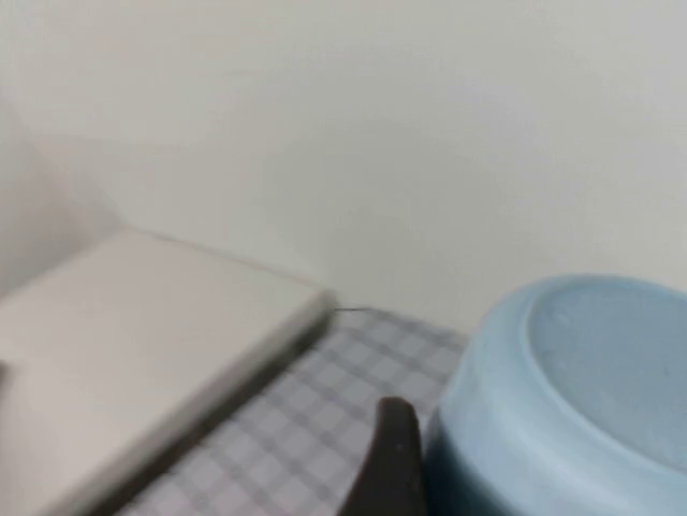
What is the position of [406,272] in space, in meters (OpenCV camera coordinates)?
(0.071, 0.006, 0.642)

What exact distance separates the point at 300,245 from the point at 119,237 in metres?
0.51

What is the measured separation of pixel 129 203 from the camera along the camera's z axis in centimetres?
101.9

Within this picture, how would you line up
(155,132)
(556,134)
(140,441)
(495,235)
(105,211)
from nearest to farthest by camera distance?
1. (556,134)
2. (495,235)
3. (140,441)
4. (155,132)
5. (105,211)

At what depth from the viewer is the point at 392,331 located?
26.57 inches

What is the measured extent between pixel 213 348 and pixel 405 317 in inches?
9.17

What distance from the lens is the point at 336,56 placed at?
532 mm

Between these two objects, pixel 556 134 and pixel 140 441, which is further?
pixel 140 441

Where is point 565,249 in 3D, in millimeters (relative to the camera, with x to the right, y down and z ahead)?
(172, -12, 489)

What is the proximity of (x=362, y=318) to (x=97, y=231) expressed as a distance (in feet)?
2.20

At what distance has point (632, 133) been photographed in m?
0.40

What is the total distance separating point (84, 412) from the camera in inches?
29.42

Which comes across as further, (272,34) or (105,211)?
(105,211)

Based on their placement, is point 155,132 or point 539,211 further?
point 155,132

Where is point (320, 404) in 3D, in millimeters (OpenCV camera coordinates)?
(-14, 133, 625)

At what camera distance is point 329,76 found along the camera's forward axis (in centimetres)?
55.2

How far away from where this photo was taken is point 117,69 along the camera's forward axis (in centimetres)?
79.6

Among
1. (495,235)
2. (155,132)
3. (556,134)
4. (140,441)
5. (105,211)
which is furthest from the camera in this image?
(105,211)

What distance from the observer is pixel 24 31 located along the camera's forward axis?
0.90 meters

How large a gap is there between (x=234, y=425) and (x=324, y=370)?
10.4cm

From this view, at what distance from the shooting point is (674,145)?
0.39 metres

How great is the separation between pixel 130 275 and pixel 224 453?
0.46 metres

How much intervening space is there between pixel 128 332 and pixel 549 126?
62.1 cm
